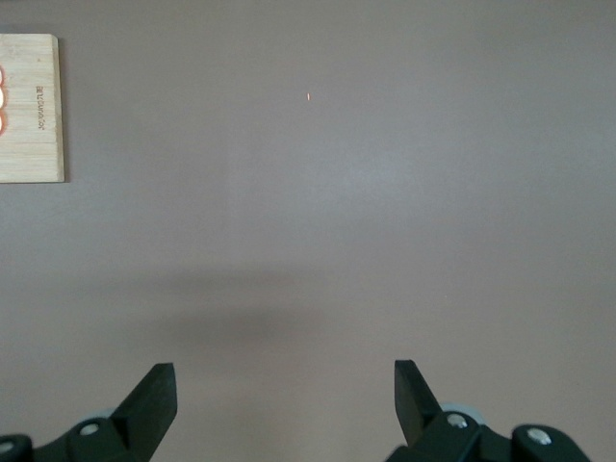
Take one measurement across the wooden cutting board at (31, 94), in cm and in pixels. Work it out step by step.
Physical span ~ 23.7 cm
Edges: (31, 35), (31, 182)
Span in the image = 182 - 35 = 147 px
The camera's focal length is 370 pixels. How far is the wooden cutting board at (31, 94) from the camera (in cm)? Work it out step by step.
Distance from the camera = focal length * physical span / span in the image = 370 * 23.7 / 147 = 59.7 cm
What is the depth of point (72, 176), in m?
0.623
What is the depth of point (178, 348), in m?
0.643
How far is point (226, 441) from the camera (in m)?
0.653
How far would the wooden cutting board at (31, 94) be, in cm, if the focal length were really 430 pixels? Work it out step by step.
Distance from the camera = focal length * physical span / span in the image = 430 * 23.7 / 147 = 69.3 cm
